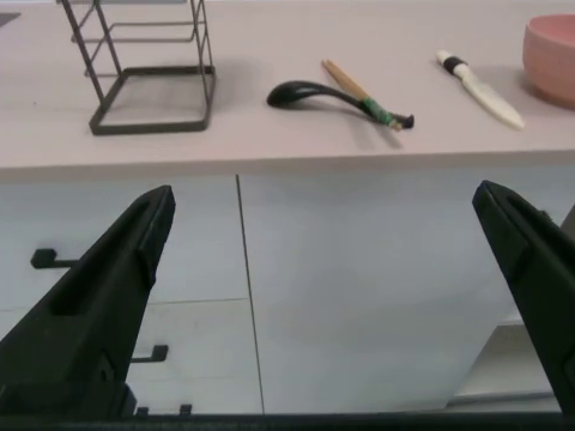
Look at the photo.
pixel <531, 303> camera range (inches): 4
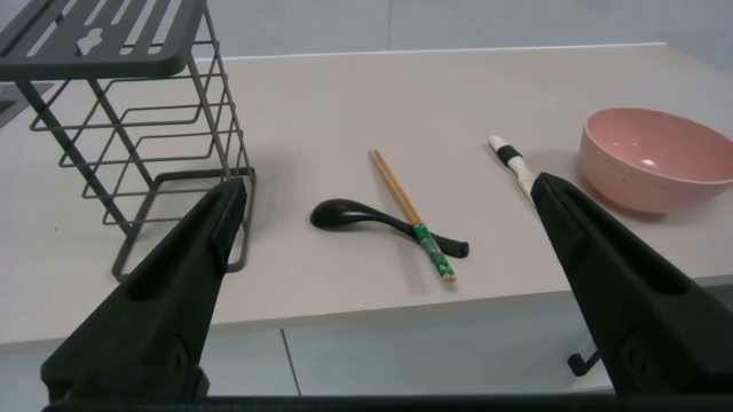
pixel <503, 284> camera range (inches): 14
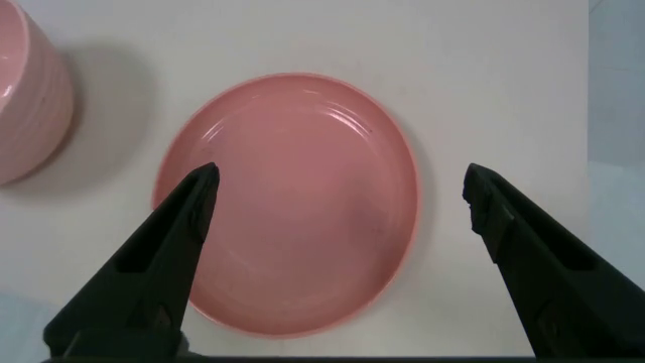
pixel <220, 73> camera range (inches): 10
